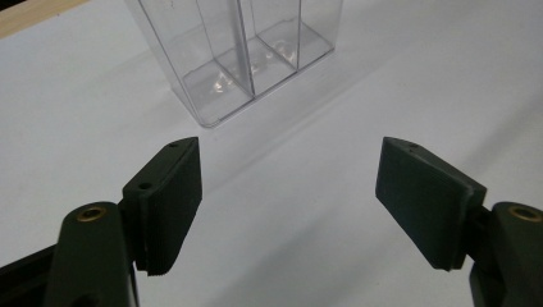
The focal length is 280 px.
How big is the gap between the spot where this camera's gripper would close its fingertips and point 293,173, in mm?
66

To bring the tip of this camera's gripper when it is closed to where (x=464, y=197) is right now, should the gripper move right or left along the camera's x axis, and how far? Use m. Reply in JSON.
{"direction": "right", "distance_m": 0.040}

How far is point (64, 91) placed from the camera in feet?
0.74

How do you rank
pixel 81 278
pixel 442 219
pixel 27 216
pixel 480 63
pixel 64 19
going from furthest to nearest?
pixel 64 19 → pixel 480 63 → pixel 27 216 → pixel 442 219 → pixel 81 278

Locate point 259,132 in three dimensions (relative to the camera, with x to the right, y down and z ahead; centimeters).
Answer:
(-0.9, -1.5, 19.3)

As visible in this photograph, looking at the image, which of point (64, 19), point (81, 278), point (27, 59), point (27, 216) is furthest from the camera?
point (64, 19)

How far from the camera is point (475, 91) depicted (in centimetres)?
19.7

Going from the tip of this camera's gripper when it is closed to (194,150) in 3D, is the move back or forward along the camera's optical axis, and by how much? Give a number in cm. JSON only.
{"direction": "back", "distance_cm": 1.9}

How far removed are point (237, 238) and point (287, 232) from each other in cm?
2.9

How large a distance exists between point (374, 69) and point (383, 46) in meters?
0.03

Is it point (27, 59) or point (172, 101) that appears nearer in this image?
point (172, 101)

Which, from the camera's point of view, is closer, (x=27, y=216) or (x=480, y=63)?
(x=27, y=216)

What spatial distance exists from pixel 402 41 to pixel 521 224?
0.20 m

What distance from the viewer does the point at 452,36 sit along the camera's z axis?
0.737 ft

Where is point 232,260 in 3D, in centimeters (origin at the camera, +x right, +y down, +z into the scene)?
(-2.2, 5.9, 15.4)

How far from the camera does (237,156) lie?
0.19 metres

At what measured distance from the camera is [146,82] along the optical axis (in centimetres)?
22.4

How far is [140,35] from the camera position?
25.1 centimetres

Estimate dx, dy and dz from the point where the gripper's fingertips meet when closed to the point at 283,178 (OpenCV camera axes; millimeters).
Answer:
(-2, 14, 64)

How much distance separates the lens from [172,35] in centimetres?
13.7

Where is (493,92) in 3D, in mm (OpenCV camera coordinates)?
(158, -43, 196)

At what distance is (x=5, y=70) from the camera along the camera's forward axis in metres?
0.24

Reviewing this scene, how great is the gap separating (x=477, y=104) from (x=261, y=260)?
180 mm

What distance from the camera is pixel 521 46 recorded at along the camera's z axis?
214mm

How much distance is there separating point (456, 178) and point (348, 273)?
93mm

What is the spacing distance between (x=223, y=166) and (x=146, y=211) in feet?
0.38

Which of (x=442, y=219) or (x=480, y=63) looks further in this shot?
(x=480, y=63)
